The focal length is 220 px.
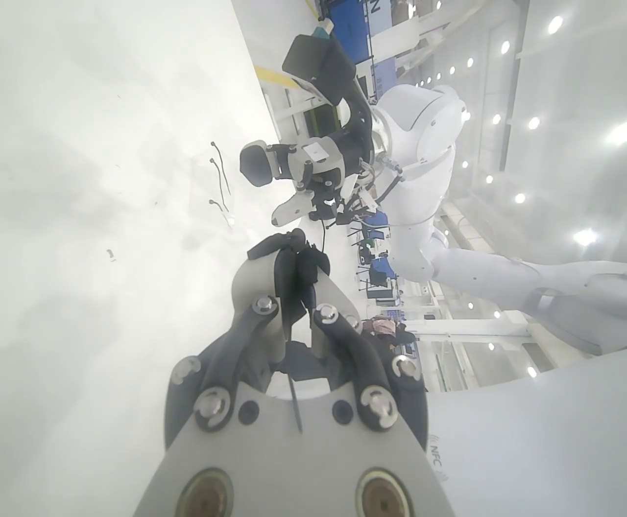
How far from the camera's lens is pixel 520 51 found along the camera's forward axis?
371.1 cm

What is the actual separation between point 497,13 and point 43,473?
275.78 inches

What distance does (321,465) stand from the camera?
0.049 m

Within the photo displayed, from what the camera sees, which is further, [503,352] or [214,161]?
[503,352]

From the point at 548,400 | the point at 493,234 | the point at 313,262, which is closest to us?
the point at 313,262

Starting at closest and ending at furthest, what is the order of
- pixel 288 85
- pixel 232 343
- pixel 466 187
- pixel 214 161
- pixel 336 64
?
pixel 232 343
pixel 336 64
pixel 214 161
pixel 288 85
pixel 466 187

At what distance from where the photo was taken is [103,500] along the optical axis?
17.9 cm

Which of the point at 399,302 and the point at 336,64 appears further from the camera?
the point at 399,302

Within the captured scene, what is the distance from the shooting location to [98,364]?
18.9 cm

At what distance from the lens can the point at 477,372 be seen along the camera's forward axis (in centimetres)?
414.6

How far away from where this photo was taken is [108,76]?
226mm

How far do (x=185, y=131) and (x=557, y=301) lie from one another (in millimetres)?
631

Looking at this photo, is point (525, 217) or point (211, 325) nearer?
point (211, 325)

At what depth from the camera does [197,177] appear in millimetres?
320

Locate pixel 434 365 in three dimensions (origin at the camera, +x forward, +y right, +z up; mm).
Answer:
(4353, 2645, -2176)

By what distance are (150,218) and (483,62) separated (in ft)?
22.185

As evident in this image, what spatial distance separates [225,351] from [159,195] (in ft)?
0.856

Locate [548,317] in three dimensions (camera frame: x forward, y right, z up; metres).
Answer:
(0.362, 0.411, -0.100)

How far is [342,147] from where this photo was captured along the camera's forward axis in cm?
26.3

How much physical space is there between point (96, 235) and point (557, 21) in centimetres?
601.7

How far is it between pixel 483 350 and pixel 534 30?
18.007 ft

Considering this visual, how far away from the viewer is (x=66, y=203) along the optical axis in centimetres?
18.3

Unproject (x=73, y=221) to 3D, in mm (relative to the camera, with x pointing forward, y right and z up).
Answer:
(186, -194, 30)
